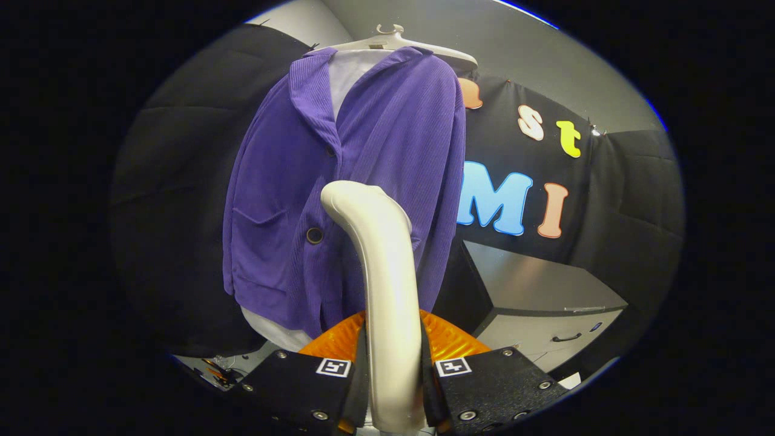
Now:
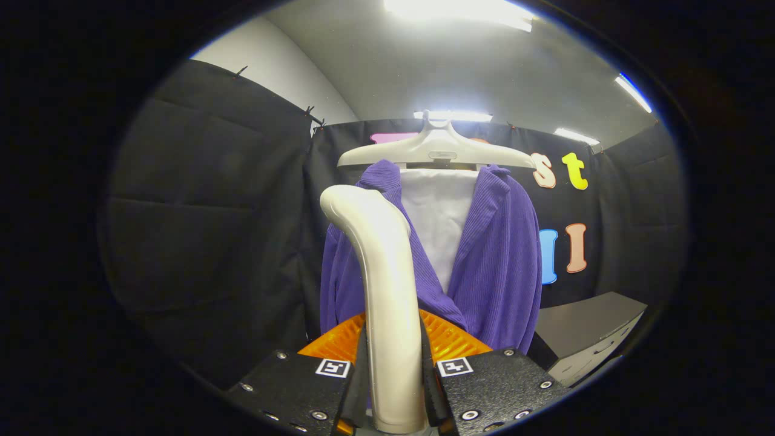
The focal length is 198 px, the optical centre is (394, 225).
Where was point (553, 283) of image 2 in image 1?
[519, 236]
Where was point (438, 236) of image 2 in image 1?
[348, 82]
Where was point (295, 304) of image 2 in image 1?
hidden
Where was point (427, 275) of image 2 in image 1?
[315, 104]
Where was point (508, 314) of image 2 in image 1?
[400, 164]
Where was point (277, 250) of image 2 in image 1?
hidden
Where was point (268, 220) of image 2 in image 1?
[246, 123]
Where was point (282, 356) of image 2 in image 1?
on the gripper
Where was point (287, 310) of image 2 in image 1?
hidden
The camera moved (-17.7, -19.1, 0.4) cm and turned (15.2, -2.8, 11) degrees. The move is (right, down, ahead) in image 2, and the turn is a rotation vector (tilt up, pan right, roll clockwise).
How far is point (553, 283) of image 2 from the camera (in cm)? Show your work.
In image 1: (519, 236)
Lens distortion: too large to triangulate
Depth: about 71.2 cm
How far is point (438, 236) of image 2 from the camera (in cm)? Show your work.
In image 1: (348, 82)
Lens distortion: too large to triangulate
Depth: about 29.4 cm
